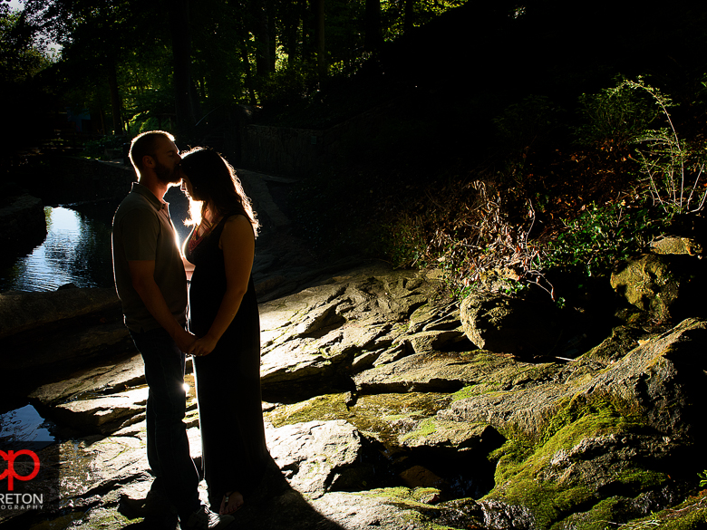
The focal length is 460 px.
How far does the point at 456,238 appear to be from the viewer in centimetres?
583

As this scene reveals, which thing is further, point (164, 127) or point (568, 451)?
point (164, 127)

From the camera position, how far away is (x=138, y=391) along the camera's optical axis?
425 cm

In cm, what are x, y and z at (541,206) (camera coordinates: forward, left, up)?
(527, -217, 68)

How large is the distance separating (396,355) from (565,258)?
1.83 m

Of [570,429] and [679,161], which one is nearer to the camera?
[570,429]

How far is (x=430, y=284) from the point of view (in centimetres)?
561

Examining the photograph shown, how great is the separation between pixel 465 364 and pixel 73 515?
9.39 ft

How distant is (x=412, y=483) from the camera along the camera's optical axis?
2.77 meters

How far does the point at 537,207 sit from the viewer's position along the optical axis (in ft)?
17.5

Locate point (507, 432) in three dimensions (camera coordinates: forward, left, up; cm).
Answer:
(282, -95, -103)

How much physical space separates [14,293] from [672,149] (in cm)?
744

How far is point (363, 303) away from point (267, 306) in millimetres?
1331

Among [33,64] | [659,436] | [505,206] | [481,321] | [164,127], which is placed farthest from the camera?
[164,127]

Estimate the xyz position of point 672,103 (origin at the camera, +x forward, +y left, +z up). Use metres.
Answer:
(5.45, -3.81, 1.93)

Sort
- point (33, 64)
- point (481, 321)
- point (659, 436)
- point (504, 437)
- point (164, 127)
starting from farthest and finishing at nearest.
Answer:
point (164, 127), point (33, 64), point (481, 321), point (504, 437), point (659, 436)

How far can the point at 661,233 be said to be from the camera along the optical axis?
405 cm

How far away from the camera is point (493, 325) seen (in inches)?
156

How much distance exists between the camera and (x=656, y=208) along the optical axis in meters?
4.29

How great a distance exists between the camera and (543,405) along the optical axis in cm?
275

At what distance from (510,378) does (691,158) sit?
2970 millimetres

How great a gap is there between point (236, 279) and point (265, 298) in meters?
4.44

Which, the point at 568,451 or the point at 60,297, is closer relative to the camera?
the point at 568,451
